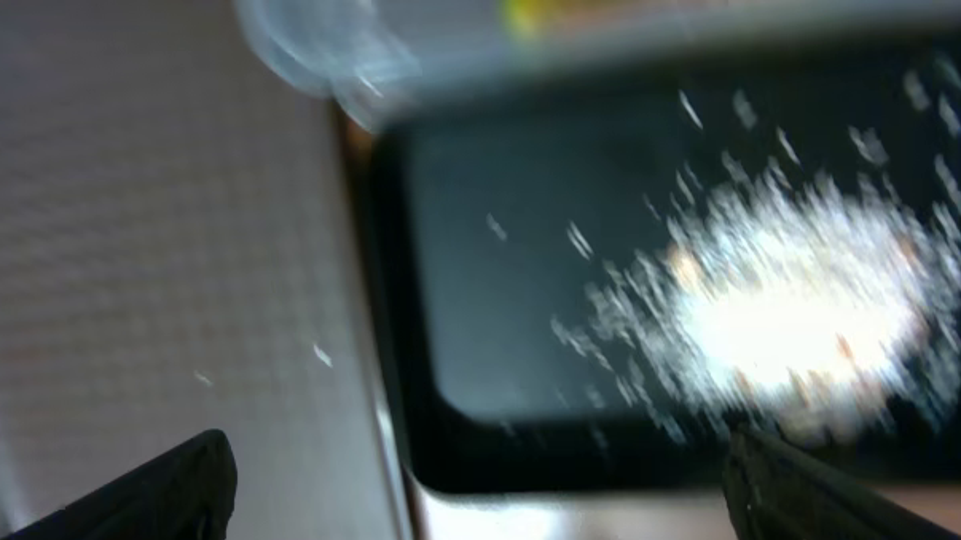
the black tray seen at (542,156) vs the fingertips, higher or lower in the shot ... Higher.
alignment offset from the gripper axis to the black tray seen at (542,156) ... 35 mm to the right, 23 mm up.
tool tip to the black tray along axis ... 183 mm.
